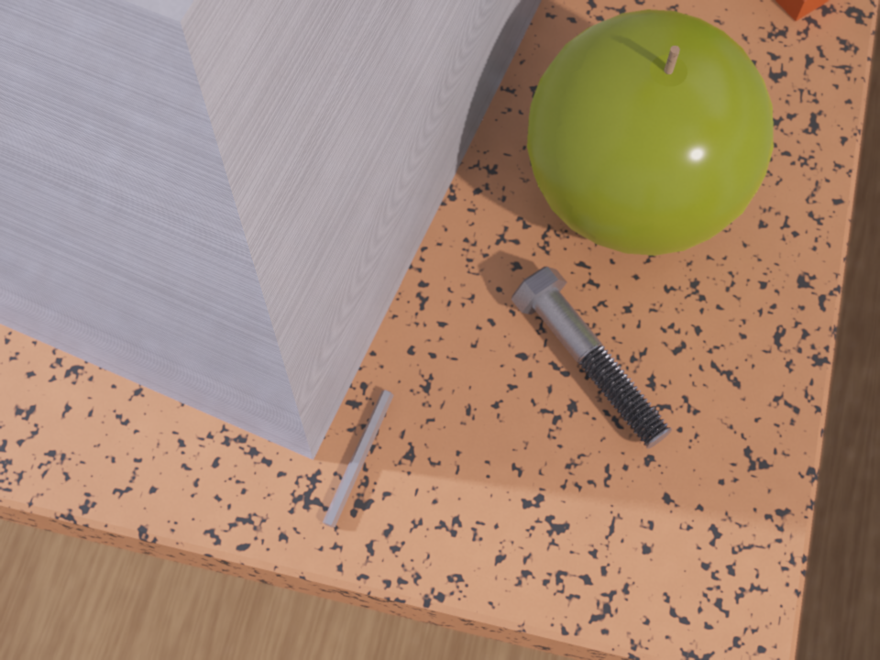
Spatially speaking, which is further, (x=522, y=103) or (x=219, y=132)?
(x=522, y=103)

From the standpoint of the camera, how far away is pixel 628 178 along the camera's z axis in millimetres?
354

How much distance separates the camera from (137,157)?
22.7 cm

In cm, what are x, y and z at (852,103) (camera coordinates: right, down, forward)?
(14.1, -7.8, 43.0)

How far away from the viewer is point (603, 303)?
15.79 inches

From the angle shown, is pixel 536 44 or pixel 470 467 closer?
pixel 470 467

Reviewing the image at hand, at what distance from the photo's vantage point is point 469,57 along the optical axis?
0.368 m

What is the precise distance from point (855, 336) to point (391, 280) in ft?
2.595

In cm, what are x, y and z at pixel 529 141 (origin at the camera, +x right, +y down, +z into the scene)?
(2.7, -5.8, 38.2)

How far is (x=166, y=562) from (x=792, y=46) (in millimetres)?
721

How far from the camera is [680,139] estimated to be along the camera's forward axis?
35.0 cm

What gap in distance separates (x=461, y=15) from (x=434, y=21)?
27 millimetres

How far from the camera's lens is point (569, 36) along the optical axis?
0.439 metres

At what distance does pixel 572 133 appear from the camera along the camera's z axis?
359mm

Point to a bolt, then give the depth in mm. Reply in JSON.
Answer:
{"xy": [588, 352], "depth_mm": 382}

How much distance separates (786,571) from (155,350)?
19.3 centimetres

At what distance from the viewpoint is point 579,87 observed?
35.9 cm

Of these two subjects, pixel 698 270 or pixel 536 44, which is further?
pixel 536 44
